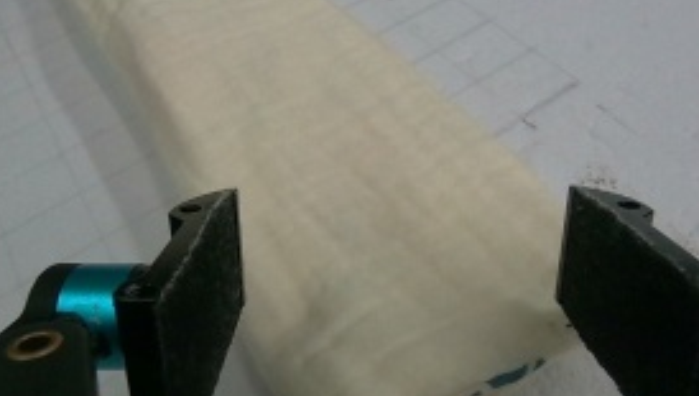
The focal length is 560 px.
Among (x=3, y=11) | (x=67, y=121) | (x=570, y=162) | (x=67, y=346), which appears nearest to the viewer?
(x=67, y=346)

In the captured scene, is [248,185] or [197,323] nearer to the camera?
[197,323]

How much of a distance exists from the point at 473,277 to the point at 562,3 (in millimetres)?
130

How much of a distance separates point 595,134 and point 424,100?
50 millimetres

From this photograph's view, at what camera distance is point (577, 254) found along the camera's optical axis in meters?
0.091

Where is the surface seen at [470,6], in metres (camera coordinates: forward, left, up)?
(0.196, -0.043, 0.067)

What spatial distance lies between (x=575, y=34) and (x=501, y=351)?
0.411 feet

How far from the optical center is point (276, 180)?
0.129m

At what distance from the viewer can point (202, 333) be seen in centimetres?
7.4

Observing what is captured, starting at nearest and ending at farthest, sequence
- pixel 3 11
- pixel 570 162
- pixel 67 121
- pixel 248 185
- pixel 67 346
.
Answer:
pixel 67 346 < pixel 248 185 < pixel 570 162 < pixel 67 121 < pixel 3 11

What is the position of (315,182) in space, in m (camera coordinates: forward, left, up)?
(0.127, 0.008, 0.003)

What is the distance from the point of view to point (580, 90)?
168mm

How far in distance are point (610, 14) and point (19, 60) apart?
0.210 m

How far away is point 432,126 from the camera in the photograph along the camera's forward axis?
14.2 cm

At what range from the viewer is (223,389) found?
125 millimetres

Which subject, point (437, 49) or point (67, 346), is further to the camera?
point (437, 49)

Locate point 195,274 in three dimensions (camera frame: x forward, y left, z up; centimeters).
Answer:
(7.3, 2.0, -1.0)

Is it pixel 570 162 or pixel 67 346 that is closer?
pixel 67 346

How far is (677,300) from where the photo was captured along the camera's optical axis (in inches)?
2.63

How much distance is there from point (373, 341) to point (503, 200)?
0.046 meters

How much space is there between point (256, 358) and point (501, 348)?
5.3 centimetres

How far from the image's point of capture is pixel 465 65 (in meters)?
0.179

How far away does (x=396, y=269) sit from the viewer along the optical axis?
0.346 feet
